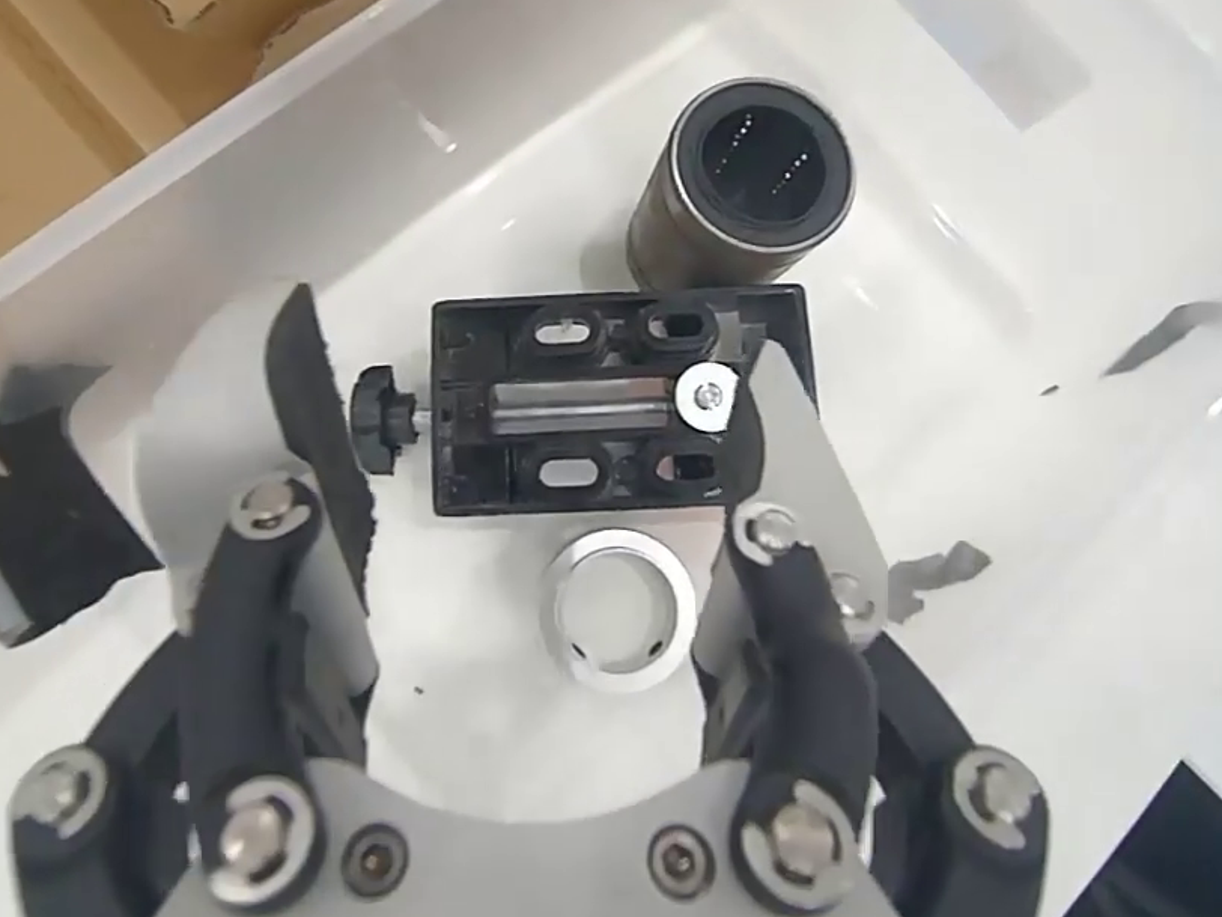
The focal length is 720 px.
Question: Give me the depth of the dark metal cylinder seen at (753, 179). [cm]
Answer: ~19.8 centimeters

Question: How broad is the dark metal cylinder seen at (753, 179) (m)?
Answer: ~0.048 meters

